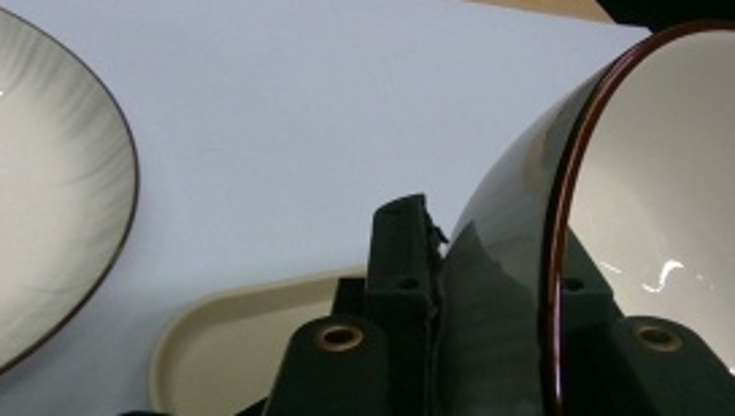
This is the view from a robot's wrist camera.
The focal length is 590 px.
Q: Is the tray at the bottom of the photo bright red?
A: No, the tray is a pale beige or cream colour.
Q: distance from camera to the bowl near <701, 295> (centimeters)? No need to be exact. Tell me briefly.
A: Somewhere near 17 centimetres.
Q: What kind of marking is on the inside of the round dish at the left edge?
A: It has soft grey streaks running inward from near its rim over a pale surface.
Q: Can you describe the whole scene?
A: A dark gripper holds the side of a bowl with a glossy pale inside, a grey outside and a brown rim. Below it is a pale surface with a round, dark-rimmed dish partly in view on the left and a beige tray with rounded corners near the bottom.
